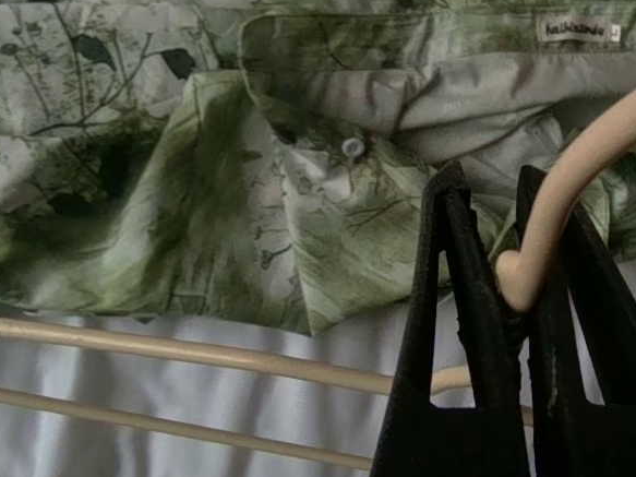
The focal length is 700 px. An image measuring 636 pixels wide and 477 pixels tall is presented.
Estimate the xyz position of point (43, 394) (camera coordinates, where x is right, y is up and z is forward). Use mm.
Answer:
(-155, -90, 443)

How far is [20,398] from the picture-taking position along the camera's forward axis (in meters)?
0.437

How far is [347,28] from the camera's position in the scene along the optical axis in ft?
1.298

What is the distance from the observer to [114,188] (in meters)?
0.405

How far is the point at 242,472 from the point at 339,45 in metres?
0.264

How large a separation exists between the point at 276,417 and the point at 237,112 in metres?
0.188

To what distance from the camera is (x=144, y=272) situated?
411mm

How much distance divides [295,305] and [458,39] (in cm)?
18.7

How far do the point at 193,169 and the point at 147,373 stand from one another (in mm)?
130

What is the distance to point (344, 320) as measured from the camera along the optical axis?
1.476 ft

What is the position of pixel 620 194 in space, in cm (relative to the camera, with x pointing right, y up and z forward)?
(18.8, 2.7, 41.4)

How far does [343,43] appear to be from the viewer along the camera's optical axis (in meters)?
0.396

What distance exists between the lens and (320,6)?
15.18 inches

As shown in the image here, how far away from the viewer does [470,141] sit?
419mm

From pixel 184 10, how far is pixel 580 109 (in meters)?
0.242

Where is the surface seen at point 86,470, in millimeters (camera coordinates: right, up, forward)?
(-133, -136, 448)

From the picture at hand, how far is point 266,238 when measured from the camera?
1.377ft

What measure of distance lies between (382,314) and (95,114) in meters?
0.203
